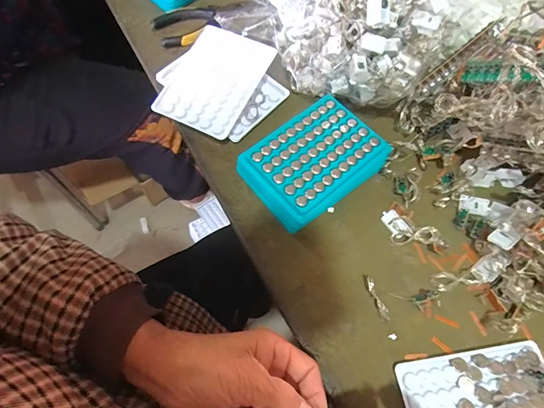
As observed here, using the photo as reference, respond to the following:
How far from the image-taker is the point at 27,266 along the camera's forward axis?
27.1 centimetres

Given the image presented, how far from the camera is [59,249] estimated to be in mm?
288

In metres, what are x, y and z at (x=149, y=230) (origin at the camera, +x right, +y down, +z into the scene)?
(-0.381, 0.081, 1.072)

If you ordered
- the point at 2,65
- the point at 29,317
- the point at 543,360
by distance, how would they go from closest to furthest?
the point at 29,317 < the point at 543,360 < the point at 2,65

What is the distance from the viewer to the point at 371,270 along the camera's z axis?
335mm

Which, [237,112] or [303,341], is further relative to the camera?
[237,112]

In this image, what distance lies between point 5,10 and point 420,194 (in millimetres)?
609

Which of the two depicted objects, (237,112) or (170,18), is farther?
(170,18)

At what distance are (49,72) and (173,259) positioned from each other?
367mm

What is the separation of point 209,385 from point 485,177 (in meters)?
0.34

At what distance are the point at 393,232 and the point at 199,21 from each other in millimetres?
358

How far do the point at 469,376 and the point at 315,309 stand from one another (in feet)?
0.45

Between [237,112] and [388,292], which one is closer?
[388,292]

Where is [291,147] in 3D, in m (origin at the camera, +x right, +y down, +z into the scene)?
(0.019, -0.057, 0.352)

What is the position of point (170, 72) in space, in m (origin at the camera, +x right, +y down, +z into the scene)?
(-0.119, -0.154, 0.405)

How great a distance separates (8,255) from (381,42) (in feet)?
1.31

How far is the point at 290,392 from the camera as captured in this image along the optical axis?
0.796ft

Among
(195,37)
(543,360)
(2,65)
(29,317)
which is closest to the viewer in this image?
(29,317)

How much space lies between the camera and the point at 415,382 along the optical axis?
0.973 feet

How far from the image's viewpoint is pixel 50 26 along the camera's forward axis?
581mm

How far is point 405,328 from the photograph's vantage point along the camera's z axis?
0.32 m

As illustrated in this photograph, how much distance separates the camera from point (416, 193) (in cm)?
36.8

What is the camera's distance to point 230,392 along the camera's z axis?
0.769ft
